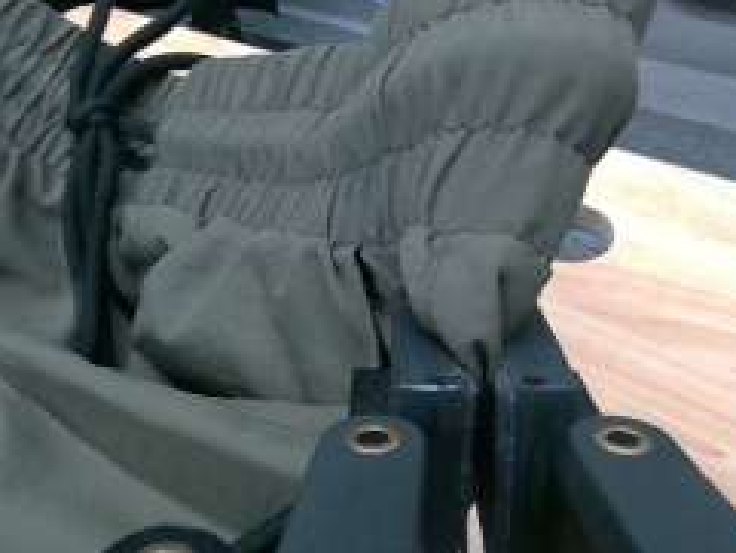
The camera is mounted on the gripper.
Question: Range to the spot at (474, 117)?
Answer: 0.093 metres

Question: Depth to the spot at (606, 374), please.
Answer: 0.310 metres

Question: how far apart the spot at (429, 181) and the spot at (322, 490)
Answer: 0.050 metres

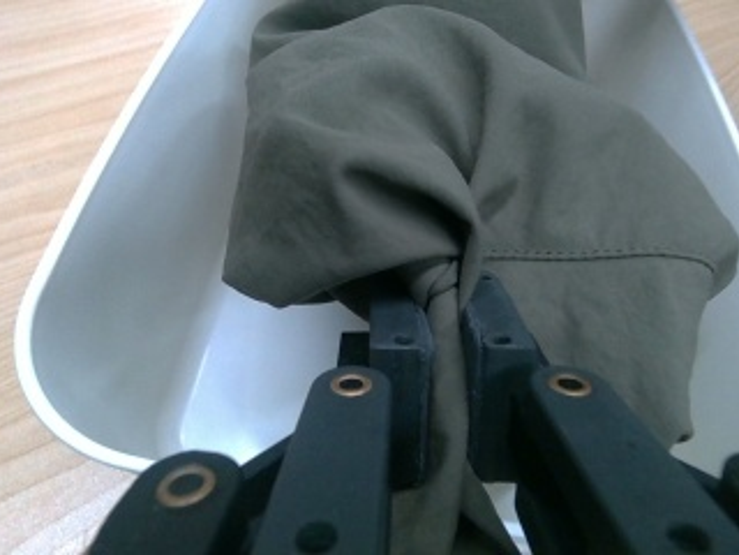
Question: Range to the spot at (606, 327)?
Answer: 0.105 metres

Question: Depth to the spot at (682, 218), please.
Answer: 0.116 metres

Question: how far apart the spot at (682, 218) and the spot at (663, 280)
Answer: 0.020 metres

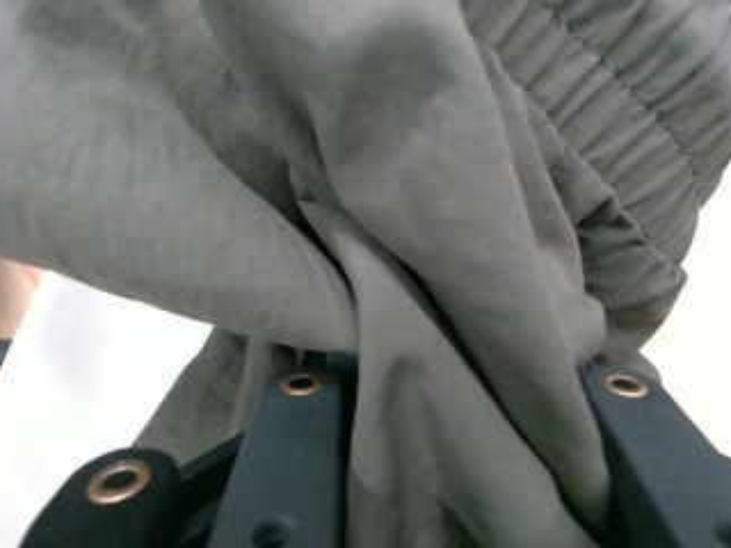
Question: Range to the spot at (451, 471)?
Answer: 0.066 metres

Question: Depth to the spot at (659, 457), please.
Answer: 0.058 metres

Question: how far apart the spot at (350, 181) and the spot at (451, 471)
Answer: 0.043 metres

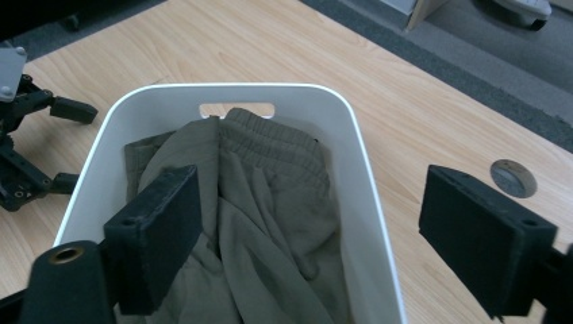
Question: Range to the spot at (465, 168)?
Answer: 0.334 metres

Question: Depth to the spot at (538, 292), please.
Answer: 0.064 metres

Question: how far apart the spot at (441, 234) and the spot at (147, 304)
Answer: 0.082 metres

